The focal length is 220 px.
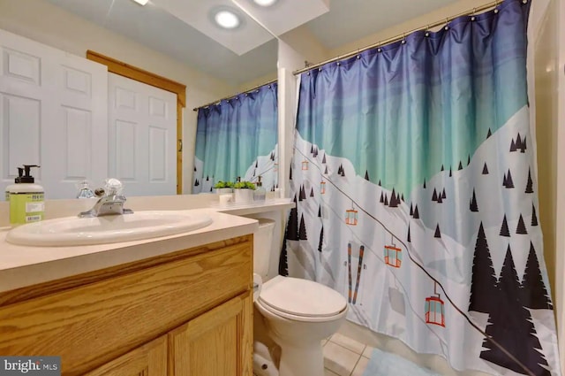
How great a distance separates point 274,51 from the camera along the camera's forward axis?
1.67 metres

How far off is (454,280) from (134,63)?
193 centimetres

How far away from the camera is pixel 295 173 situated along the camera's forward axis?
5.67 ft

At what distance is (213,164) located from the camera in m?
1.36

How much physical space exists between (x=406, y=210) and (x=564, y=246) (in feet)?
1.98

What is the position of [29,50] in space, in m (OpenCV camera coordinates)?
(-0.88, -0.48, 0.79)

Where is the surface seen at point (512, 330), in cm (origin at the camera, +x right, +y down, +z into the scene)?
(111, 69, 109)

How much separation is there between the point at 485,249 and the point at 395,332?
700 mm

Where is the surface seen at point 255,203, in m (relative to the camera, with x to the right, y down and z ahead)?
(-0.16, 0.10, 1.35)

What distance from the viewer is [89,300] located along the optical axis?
472 mm

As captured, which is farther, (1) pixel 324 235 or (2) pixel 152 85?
(1) pixel 324 235

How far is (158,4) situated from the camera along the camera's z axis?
1.11 metres

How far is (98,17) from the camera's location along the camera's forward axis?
3.08 ft

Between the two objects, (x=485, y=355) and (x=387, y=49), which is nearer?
(x=485, y=355)

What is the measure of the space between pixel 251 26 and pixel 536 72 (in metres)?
1.65

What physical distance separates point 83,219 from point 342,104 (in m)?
1.53

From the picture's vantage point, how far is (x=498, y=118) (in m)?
1.12

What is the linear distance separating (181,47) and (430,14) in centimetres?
177

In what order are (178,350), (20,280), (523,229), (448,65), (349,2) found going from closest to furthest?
(20,280), (178,350), (523,229), (448,65), (349,2)

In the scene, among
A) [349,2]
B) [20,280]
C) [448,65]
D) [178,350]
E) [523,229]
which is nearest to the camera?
[20,280]

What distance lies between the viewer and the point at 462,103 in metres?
1.19

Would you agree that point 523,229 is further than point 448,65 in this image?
No

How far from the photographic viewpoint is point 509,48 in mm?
1081
